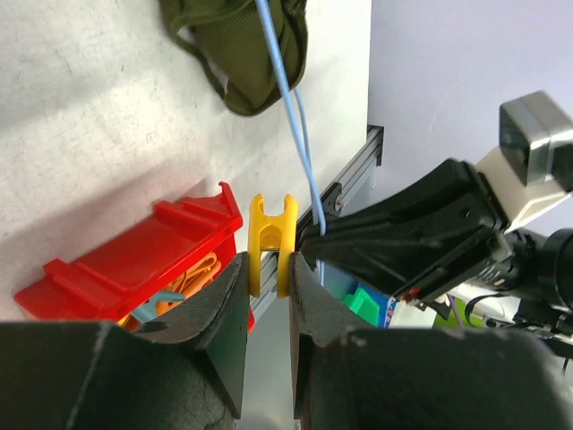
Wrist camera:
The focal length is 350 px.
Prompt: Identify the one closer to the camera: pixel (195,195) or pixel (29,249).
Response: Pixel (29,249).

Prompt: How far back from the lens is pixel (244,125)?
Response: ~35.9 centimeters.

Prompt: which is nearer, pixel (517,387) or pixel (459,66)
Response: Pixel (517,387).

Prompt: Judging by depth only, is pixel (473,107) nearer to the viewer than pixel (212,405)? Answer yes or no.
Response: No.

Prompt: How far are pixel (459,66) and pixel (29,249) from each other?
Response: ~65.4 centimeters.

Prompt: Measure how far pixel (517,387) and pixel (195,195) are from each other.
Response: ~31.5 centimeters.

